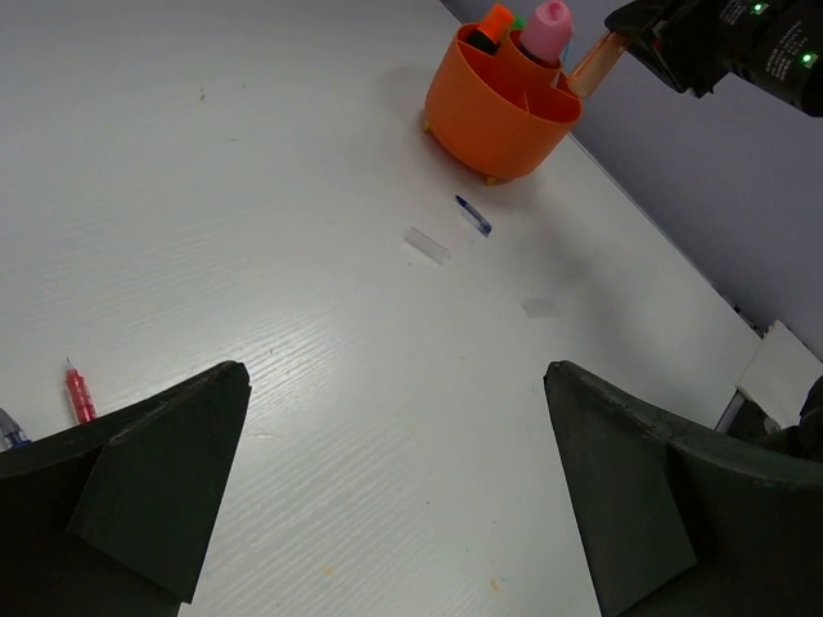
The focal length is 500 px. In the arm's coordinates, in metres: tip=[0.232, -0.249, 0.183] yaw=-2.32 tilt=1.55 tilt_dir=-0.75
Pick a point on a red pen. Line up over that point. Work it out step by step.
Red pen: at (75, 384)
Spot straight below the gripper: (277, 522)
Gap right in the image ≈ -0.118 m
Gap up in the image ≈ 0.054 m
Image right, in the arm's axes = (cos(yaw), sin(yaw)) = (cos(-2.32), sin(-2.32)) = (-0.681, -0.732)
Image up, in the arm's axes = (-sin(yaw), cos(yaw)) = (0.732, -0.681)
Move = gap right * image right + gap up * image up = -0.118 * (-0.681, -0.732) + 0.054 * (0.732, -0.681) = (0.120, 0.050) m
New position = tip + move = (0.232, -0.249) + (0.120, 0.050) = (0.352, -0.199) m
Distance to move = sqrt(0.120^2 + 0.050^2) = 0.130 m
Lined up to begin with (within 0.02 m)? 0.130 >= 0.02, so no
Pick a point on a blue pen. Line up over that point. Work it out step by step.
Blue pen: at (470, 212)
Spot straight below the gripper: (277, 522)
Gap right in the image ≈ 0.136 m
Gap up in the image ≈ 0.306 m
Image right, in the arm's axes = (cos(yaw), sin(yaw)) = (cos(-2.32), sin(-2.32)) = (-0.681, -0.732)
Image up, in the arm's axes = (-sin(yaw), cos(yaw)) = (0.732, -0.681)
Move = gap right * image right + gap up * image up = 0.136 * (-0.681, -0.732) + 0.306 * (0.732, -0.681) = (0.131, -0.308) m
New position = tip + move = (0.232, -0.249) + (0.131, -0.308) = (0.363, -0.557) m
Distance to move = sqrt(0.131^2 + (-0.308)^2) = 0.335 m
Lined up to begin with (within 0.02 m)? 0.335 >= 0.02, so no
